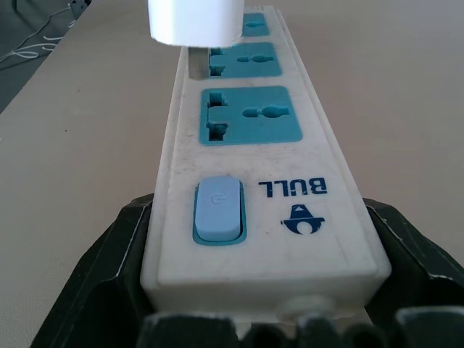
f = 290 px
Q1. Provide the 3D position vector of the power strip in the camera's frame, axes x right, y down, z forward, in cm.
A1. (0.7, -0.1, 8.0)

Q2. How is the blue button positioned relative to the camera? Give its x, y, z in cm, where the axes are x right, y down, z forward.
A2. (-0.2, 1.1, 6.5)

